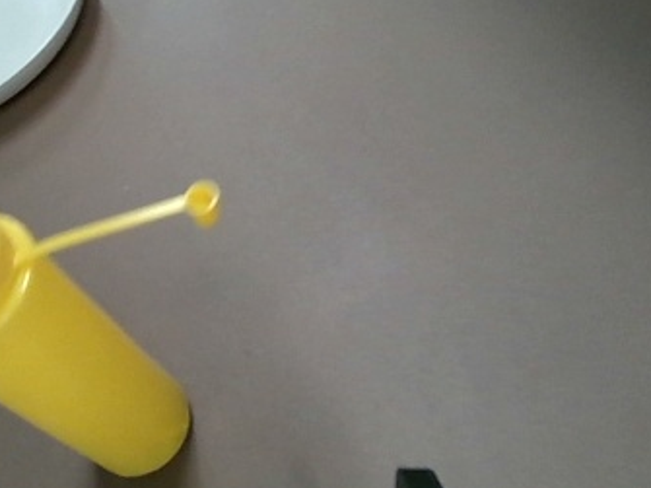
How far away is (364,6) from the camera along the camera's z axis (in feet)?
1.43

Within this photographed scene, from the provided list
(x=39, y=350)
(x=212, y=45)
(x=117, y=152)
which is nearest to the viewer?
(x=39, y=350)

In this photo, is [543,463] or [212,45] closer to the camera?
[543,463]

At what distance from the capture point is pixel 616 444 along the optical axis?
29.1cm

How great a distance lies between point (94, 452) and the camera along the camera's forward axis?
0.29 m

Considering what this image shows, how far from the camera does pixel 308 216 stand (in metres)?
0.37

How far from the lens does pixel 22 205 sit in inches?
16.25

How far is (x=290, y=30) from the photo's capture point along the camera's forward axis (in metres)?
0.44

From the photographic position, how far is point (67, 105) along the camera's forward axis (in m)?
0.45

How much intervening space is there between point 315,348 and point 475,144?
0.13 metres

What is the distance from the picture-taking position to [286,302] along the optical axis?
34.8 cm

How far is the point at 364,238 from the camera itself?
1.170 ft

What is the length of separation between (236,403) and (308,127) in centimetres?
15.1

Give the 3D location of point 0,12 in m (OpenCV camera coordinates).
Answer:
(-0.230, -0.165, 0.504)

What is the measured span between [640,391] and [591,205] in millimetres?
84

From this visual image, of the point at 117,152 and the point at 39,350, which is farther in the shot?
the point at 117,152

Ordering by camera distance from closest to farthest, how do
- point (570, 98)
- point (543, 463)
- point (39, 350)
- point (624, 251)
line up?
point (39, 350), point (543, 463), point (624, 251), point (570, 98)

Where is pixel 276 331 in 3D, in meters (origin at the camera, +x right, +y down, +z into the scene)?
(-0.023, 0.039, 0.341)

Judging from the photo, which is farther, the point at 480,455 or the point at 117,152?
the point at 117,152

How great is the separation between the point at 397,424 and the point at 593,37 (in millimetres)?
219

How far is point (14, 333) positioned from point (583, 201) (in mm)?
246

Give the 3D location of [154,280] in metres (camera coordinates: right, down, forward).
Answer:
(-0.085, 0.018, 0.368)

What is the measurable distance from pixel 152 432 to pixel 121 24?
290 mm
